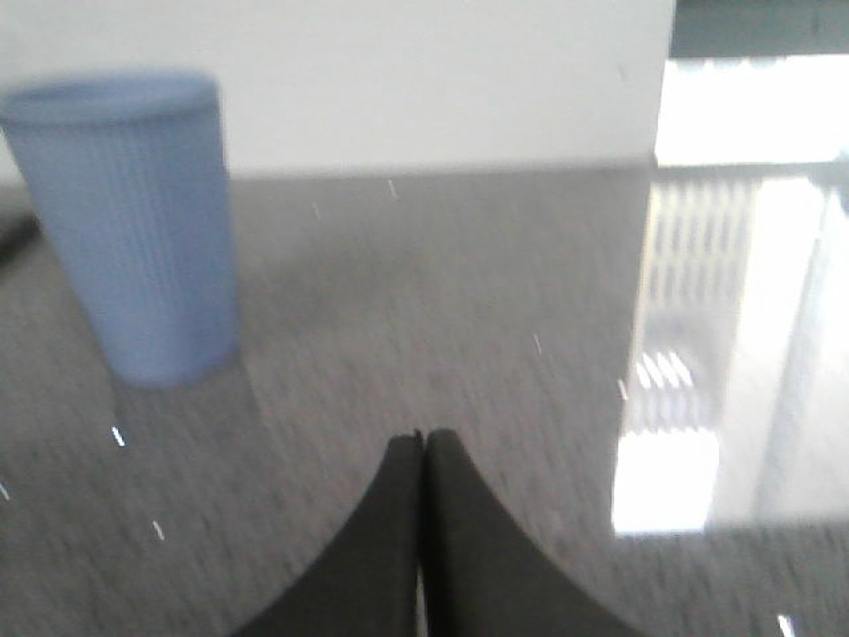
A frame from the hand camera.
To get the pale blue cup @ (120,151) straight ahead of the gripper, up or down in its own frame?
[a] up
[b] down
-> [a] up
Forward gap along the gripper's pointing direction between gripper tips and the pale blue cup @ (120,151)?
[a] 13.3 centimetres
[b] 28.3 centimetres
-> [a] 13.3 centimetres
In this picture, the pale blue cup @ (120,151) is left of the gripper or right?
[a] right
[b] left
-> [b] left
